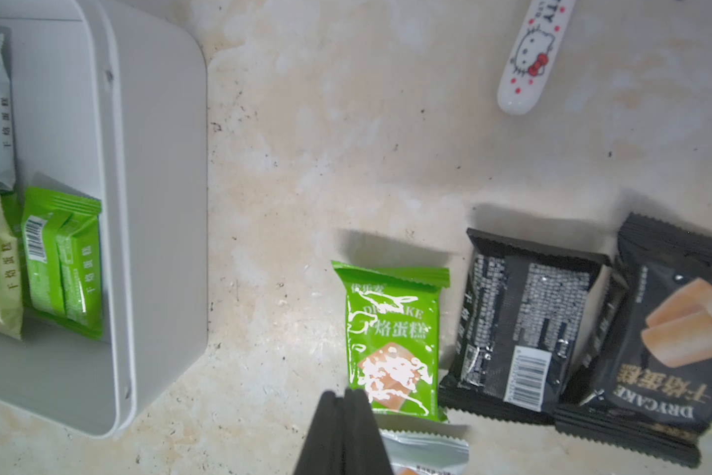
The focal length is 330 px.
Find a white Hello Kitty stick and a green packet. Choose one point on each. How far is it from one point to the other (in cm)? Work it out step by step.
White Hello Kitty stick: at (534, 52), depth ≈ 12.1 cm
Green packet: at (392, 321), depth ≈ 15.3 cm
Offset across the image ≈ 11.2 cm
Depth offset = 15.3 - 12.1 = 3.2 cm
Distance = √(offset across the image² + depth offset²) = √(11.2² + 3.2²) = 11.6 cm
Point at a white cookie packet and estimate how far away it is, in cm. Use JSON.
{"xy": [428, 457], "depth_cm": 16.5}
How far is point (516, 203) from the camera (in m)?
0.143
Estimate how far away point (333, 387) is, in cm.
18.5
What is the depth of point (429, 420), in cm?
17.3
